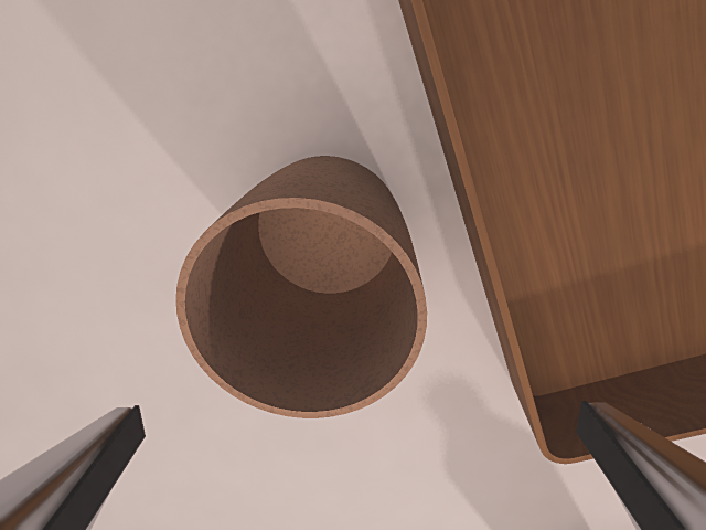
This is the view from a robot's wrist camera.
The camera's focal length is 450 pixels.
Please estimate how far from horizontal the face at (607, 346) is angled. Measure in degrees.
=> 0°
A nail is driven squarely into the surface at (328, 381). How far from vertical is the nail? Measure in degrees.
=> 90°
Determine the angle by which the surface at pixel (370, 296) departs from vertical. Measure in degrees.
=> 5°
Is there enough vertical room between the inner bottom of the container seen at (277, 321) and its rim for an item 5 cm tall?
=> yep
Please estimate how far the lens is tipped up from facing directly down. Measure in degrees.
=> 24°
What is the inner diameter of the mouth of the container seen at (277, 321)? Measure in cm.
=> 9 cm
